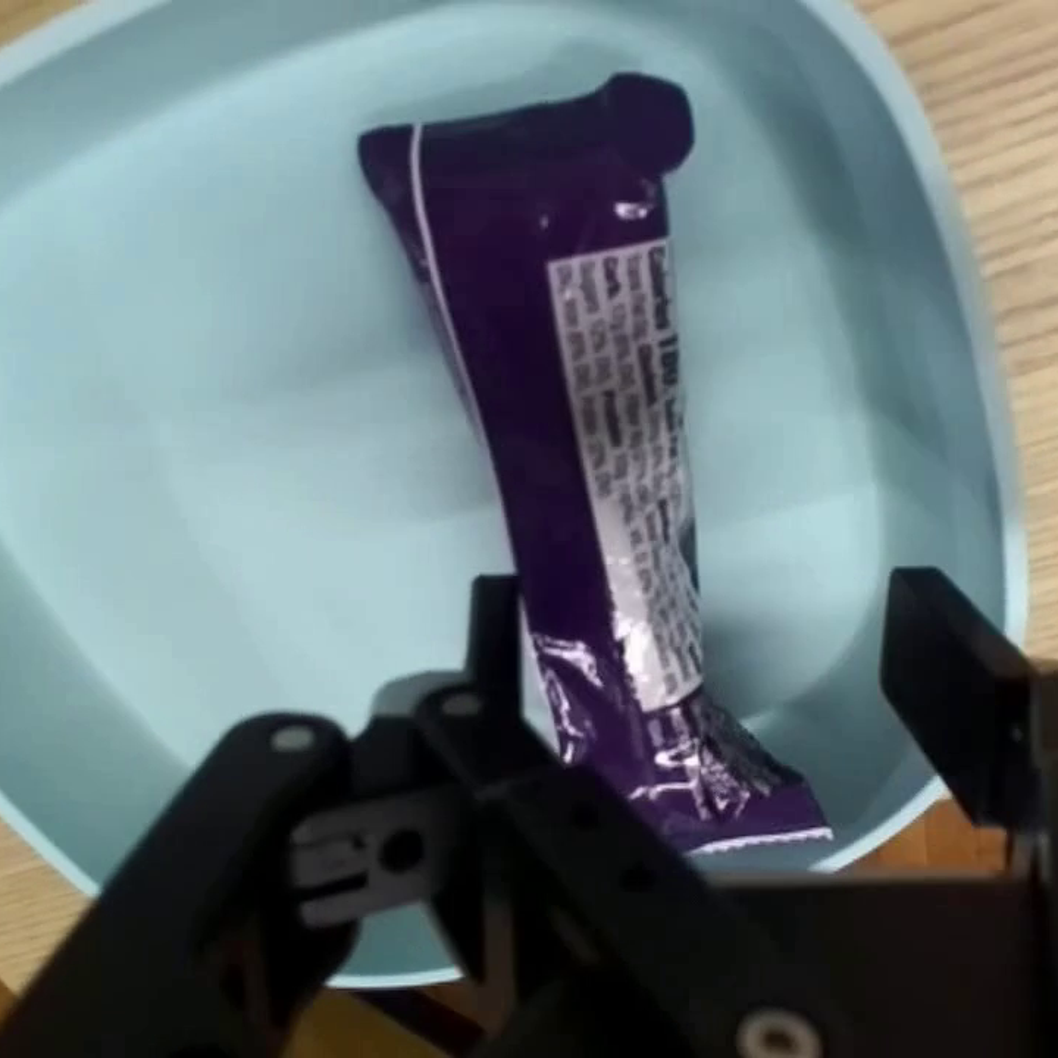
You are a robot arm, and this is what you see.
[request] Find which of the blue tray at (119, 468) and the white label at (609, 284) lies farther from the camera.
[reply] Probably the blue tray.
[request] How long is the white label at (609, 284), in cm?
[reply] I'd put the white label at (609, 284) at 7.1 centimetres.
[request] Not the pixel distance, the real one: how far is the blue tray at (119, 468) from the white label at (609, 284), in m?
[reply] Close to 0.098 metres.
